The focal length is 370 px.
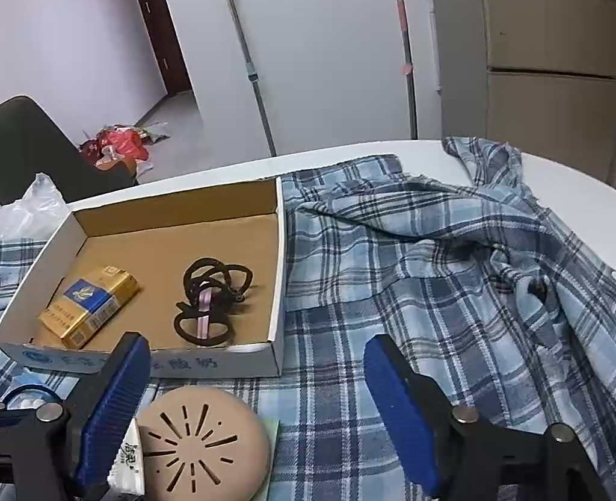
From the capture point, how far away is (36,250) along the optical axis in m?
0.33

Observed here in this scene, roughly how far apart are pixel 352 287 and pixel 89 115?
2.93 metres

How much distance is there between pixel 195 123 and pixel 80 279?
2.92m

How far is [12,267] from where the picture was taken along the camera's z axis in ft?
1.01

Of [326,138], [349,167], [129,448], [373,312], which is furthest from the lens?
[326,138]

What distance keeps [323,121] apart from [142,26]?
3226mm

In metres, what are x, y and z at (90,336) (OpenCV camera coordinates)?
(-0.176, 0.073, 0.260)

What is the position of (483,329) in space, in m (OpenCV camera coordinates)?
(0.120, 0.052, 0.225)

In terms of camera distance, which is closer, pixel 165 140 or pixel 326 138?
pixel 326 138

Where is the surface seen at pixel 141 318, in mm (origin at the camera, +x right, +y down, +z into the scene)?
(-134, 56, 275)

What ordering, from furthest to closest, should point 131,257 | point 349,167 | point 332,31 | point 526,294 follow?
point 332,31, point 349,167, point 131,257, point 526,294

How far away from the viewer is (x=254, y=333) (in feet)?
0.84

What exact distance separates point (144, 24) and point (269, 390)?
14.101 feet

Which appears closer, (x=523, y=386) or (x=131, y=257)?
(x=523, y=386)

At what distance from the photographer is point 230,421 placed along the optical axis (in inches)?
6.99

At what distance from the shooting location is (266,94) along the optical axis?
1297 millimetres

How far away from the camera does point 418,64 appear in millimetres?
1214

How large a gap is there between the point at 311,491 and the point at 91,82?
3177mm

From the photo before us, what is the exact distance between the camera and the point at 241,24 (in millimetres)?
1126

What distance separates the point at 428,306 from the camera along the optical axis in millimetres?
253

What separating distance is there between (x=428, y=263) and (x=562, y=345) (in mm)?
125

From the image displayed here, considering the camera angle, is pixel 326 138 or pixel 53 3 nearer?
pixel 326 138

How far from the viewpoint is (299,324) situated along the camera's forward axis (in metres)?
0.26
